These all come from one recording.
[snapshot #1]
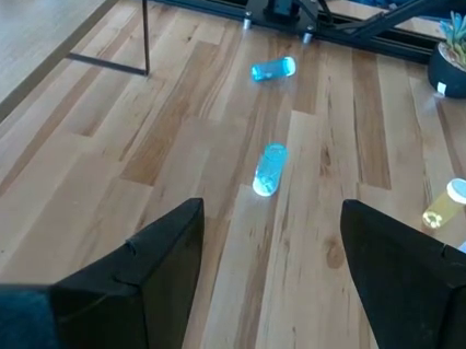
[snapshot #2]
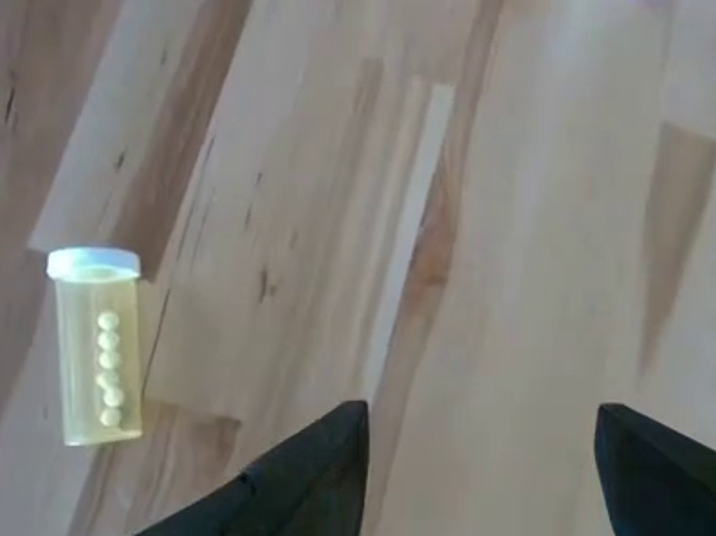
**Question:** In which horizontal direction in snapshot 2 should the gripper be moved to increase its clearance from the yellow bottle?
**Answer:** right

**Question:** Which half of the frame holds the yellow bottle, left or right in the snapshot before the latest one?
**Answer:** right

